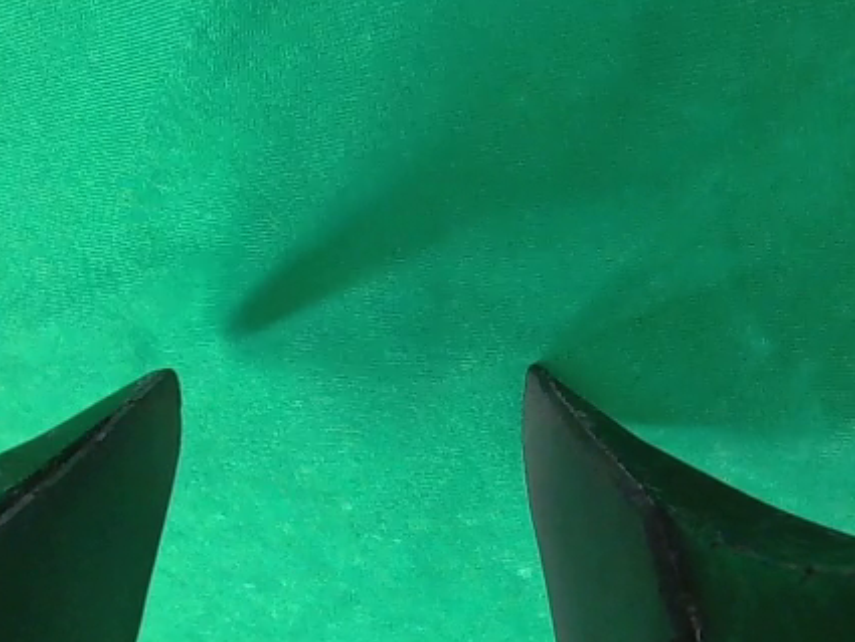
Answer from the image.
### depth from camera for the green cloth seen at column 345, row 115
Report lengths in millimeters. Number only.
131

